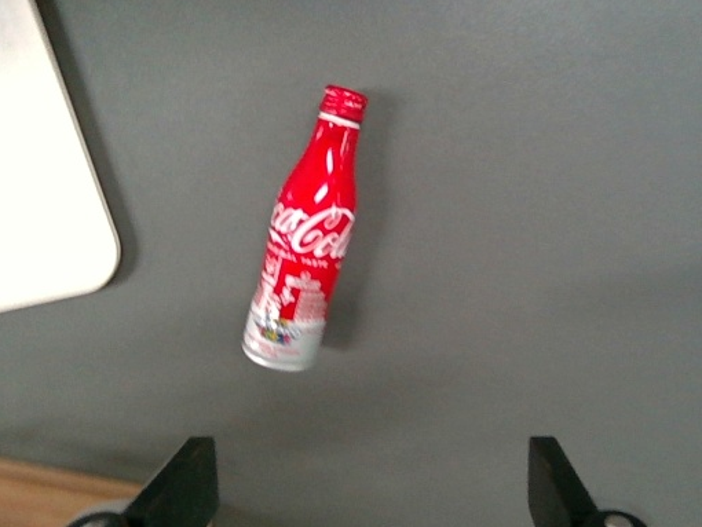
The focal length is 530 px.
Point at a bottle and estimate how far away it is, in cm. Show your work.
Position in the image: (313, 216)
Edge pixels: (275, 367), (345, 88)
Span in pixels = √((345 - 275)² + (367 - 88)²) = 288 px
Real span ≈ 18.4 cm
Depth = focal length × real span / span in pixels = 530 × 18.4 / 288 = 33.9 cm
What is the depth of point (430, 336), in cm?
39.2
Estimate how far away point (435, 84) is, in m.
0.351
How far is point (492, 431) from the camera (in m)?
0.408
